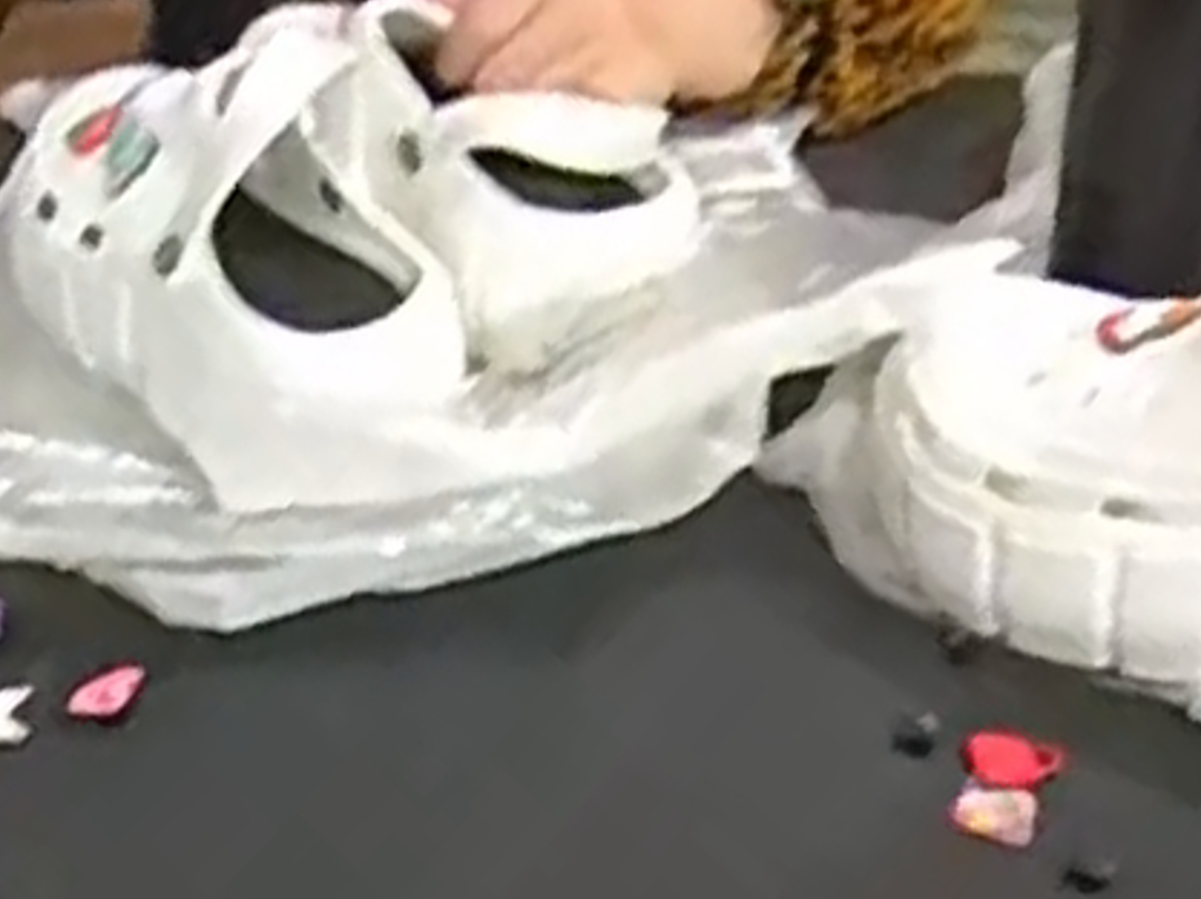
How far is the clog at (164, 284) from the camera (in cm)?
72.8
